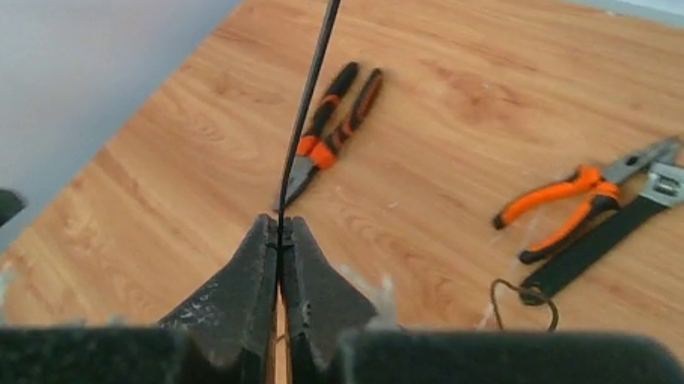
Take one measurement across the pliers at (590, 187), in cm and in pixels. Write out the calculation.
Physical size ≈ 4.2 cm
Edge pixels: (577, 168), (606, 211)
Size in pixels = √((606 − 577)² + (211 − 168)²) = 52 px
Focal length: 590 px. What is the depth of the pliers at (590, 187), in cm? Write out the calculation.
Distance = focal length × physical size ÷ size in pixels = 590 × 4.2 ÷ 52 = 47.7 cm
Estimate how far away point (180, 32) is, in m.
0.882
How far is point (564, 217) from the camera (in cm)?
49.3
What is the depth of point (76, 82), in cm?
80.9
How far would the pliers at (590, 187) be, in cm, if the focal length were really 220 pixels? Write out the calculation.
Distance = focal length × physical size ÷ size in pixels = 220 × 4.2 ÷ 52 = 17.8 cm
